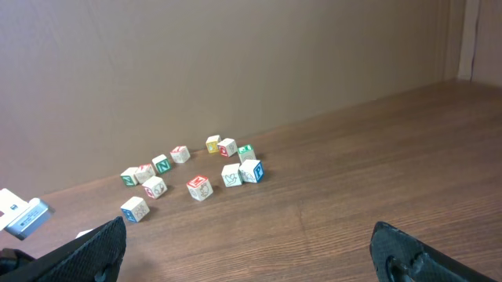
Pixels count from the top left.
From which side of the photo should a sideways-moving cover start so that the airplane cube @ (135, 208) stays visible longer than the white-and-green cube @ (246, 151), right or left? Right.
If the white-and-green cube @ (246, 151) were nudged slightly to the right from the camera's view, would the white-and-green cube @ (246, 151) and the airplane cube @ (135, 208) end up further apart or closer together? Further apart.
